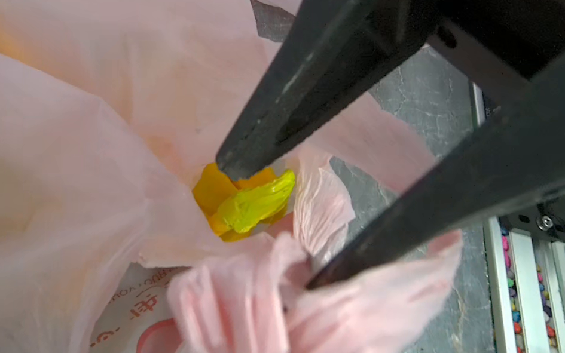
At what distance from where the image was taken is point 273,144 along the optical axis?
95mm

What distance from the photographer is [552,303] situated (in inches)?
14.72

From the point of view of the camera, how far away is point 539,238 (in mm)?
392

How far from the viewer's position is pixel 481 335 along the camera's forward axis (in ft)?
1.158

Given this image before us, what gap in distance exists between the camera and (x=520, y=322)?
36.3cm

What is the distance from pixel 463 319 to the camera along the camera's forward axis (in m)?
0.354

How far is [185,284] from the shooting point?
83mm

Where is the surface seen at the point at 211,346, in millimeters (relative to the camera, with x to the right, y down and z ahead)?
(-13, 27, 76)

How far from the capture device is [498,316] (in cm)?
36.1

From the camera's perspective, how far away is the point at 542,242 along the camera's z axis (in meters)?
0.393
